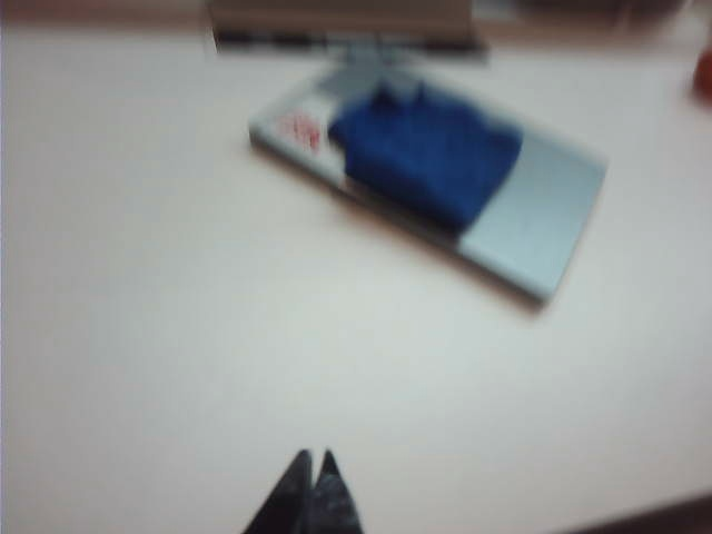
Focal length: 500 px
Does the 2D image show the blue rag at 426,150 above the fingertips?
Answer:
Yes.
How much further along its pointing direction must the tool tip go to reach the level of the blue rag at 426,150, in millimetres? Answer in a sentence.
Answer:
Ignoring sideways offset, the blue rag at 426,150 is ahead of the fingertips along the gripper's axis by 421 millimetres.
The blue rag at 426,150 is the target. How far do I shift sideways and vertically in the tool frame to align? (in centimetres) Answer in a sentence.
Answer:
To center the blue rag at 426,150 on the tool axis, the gripper moves 6 centimetres to the right and 6 centimetres down.
